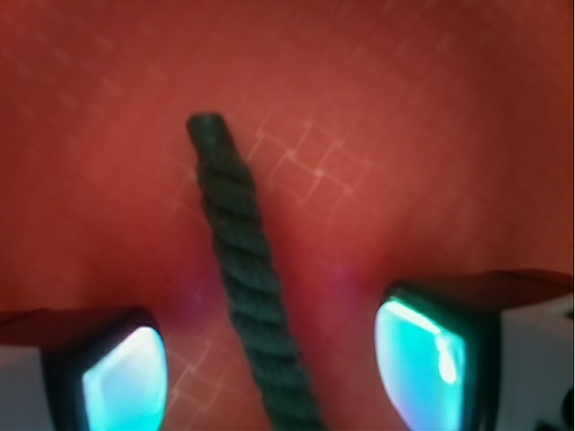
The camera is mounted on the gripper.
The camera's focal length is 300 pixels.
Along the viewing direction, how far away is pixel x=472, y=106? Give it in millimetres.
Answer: 78 millimetres
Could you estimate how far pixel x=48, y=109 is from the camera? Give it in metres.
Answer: 0.08 metres
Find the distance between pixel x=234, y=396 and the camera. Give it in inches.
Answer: 3 inches
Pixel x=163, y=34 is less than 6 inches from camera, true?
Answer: yes
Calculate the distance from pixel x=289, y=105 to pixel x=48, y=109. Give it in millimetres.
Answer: 66 millimetres
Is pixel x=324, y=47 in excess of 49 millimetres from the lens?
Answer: yes
